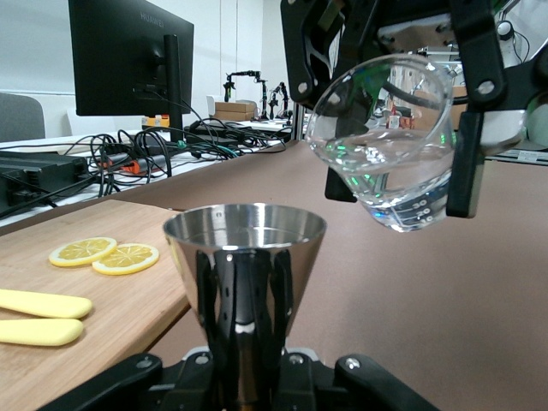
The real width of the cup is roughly 6.8 cm.
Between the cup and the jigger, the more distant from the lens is the cup.
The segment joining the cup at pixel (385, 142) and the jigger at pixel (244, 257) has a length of 10.2 cm.
